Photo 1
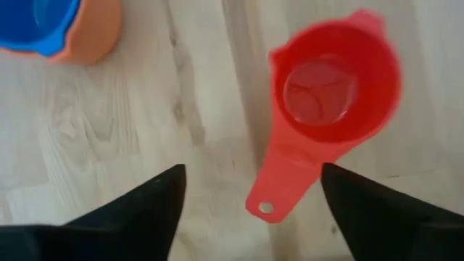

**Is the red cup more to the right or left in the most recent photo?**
Right.

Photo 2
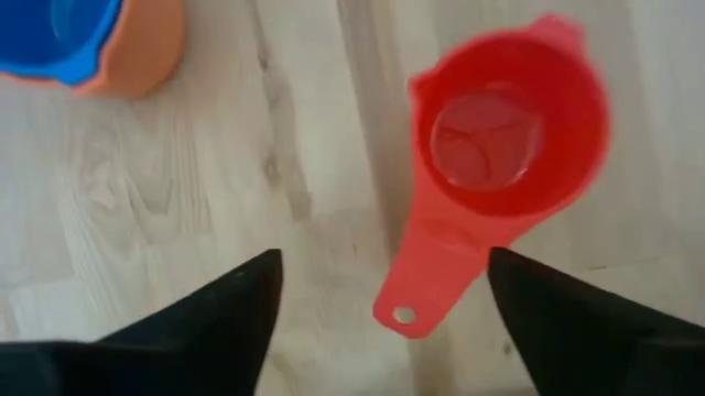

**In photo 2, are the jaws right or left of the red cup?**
Left.

